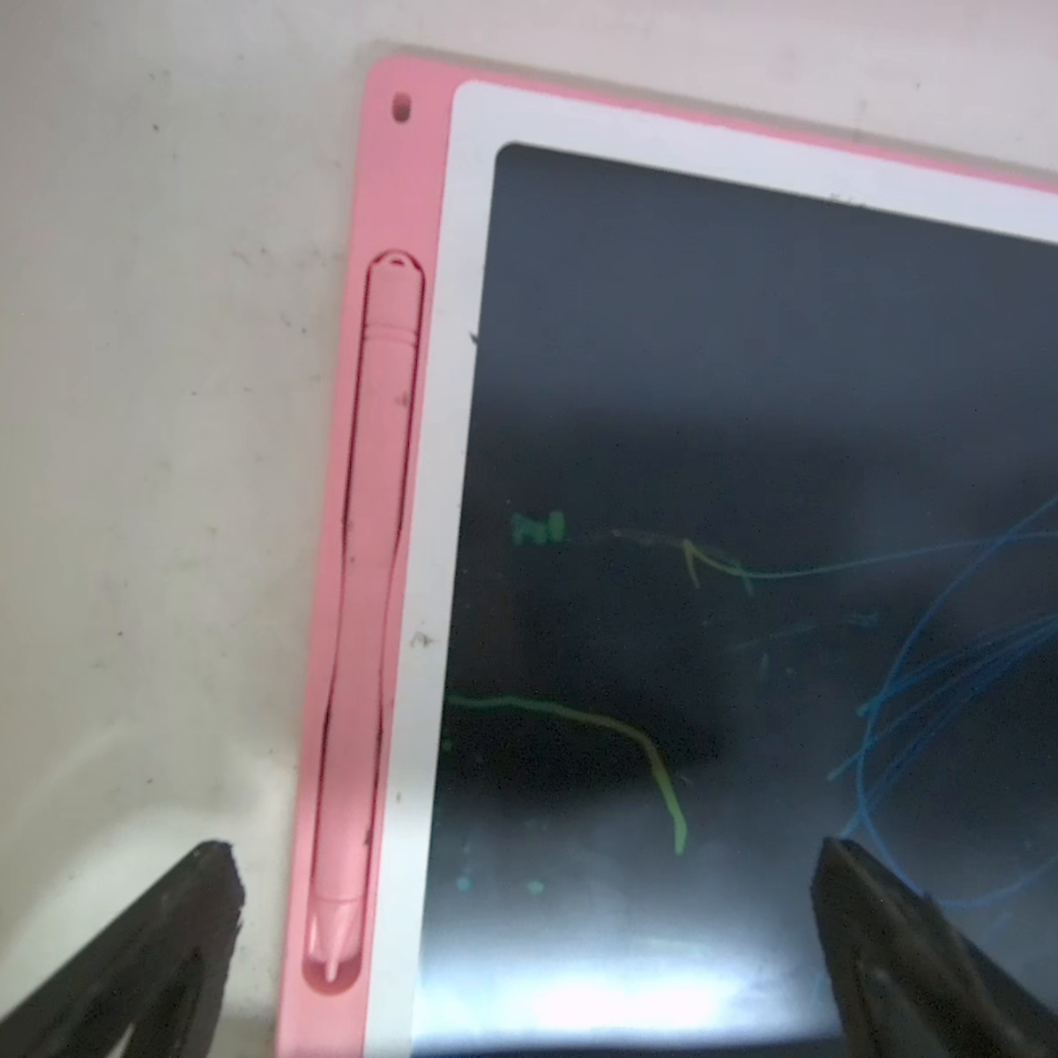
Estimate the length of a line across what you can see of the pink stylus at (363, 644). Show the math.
Real span ≈ 12.2 cm
Endpoints: (333, 986), (399, 252)
Apparent span = sqrt((399 - 333)^2 + (986 - 252)^2) = 737 px
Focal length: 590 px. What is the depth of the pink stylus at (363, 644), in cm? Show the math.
Depth = focal length * real span / apparent span = 590 * 12.2 / 737 = 9.8 cm
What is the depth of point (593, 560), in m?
0.106
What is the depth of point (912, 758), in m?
0.115
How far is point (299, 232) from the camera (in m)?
0.103
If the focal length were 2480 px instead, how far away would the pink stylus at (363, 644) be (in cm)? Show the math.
Depth = focal length * real span / apparent span = 2480 * 12.2 / 737 = 41.1 cm
